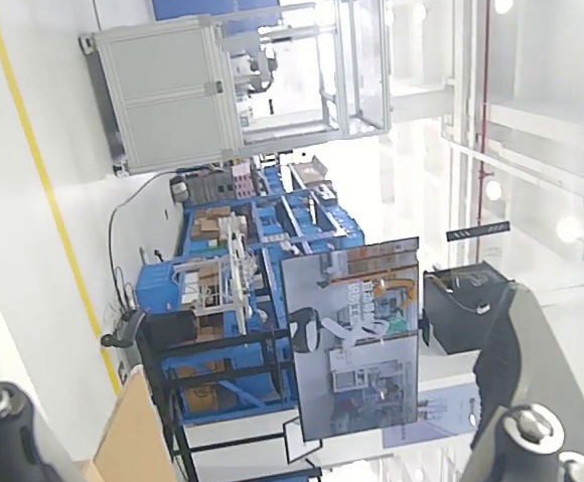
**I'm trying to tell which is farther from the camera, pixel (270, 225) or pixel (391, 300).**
Pixel (270, 225).

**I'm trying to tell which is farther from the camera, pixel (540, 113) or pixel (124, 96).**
Pixel (540, 113).

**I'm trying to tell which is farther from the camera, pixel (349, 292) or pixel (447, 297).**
Pixel (447, 297).

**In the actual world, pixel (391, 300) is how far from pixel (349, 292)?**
About 0.9 feet.

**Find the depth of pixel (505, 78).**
About 22.6 feet.

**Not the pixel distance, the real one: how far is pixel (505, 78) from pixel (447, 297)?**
About 14.4 feet.

